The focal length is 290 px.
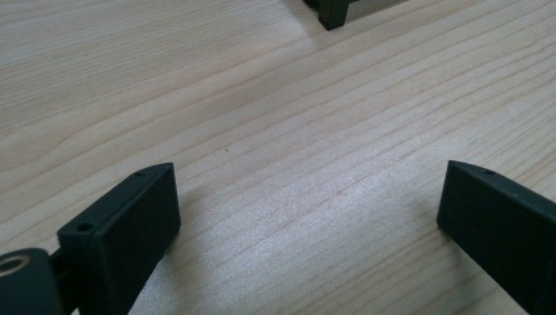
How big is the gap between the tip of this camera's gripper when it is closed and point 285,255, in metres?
0.032

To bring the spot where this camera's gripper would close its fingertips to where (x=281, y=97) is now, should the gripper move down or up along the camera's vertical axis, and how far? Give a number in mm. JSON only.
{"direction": "up", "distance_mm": 39}

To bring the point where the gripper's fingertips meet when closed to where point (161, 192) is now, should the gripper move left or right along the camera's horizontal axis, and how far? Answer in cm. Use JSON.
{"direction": "left", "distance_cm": 4.4}

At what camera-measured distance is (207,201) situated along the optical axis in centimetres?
12.4

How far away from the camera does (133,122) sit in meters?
0.143

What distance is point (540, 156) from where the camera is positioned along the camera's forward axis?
132mm

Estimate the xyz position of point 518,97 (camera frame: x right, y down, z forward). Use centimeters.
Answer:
(12.6, -3.1, 14.8)

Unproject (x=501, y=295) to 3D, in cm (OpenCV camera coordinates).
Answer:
(8.4, 5.2, 10.6)

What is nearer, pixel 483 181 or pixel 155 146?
pixel 483 181

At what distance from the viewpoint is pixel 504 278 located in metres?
0.073

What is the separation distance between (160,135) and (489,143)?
16.0 cm

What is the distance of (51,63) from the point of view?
16.1cm

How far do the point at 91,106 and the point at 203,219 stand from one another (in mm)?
89

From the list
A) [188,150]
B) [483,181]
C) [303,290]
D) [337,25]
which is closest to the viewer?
[483,181]

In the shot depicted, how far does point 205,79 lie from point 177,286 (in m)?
0.103

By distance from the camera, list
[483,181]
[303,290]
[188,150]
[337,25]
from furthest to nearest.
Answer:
1. [337,25]
2. [188,150]
3. [303,290]
4. [483,181]

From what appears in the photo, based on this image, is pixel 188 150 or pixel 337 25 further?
pixel 337 25

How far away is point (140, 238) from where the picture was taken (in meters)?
0.072

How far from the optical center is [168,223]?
8.7cm

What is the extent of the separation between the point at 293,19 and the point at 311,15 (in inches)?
0.48

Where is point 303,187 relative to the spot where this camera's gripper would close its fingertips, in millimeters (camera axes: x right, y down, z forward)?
(2, 6, 13)

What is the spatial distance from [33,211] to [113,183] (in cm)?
3.4

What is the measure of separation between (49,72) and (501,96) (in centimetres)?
24.6

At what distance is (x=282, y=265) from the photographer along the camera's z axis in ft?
0.367

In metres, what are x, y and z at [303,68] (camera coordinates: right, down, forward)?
(0.014, -0.049, 0.158)

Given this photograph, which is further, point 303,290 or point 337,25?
point 337,25

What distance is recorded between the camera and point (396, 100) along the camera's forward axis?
14.8 cm
